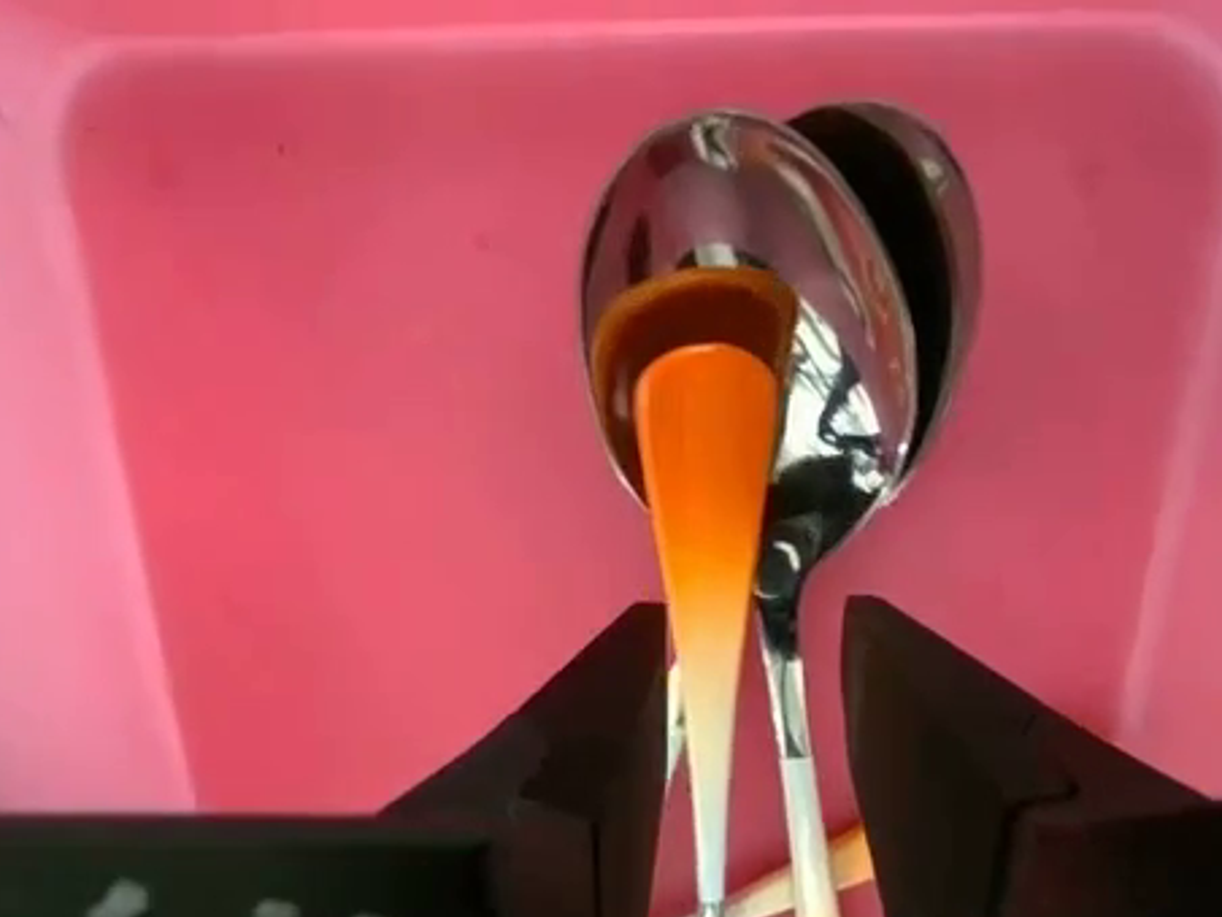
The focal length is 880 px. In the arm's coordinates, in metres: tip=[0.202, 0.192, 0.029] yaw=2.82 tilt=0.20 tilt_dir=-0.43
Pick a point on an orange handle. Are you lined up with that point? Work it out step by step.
Orange handle: at (706, 515)
Going straight down, the gripper lands at: (745, 640)
Offset right in the image ≈ -0.004 m
Offset up in the image ≈ 0.020 m
Image right, in the arm's axes = (cos(yaw), sin(yaw)) = (cos(2.82), sin(2.82)) = (-0.949, 0.316)
Image up, in the arm's axes = (-sin(yaw), cos(yaw)) = (-0.316, -0.949)
Move = offset right × image right + offset up × image up = -0.004 × (-0.949, 0.316) + 0.020 × (-0.316, -0.949) = (-0.003, -0.020) m
Target = tip + move = (0.202, 0.192) + (-0.003, -0.020) = (0.199, 0.172) m
Length of the move = √((-0.003)² + (-0.020)²) = 0.02022 m
Lined up (within 0.02 m)? 0.02022 ≥ 0.02, so no
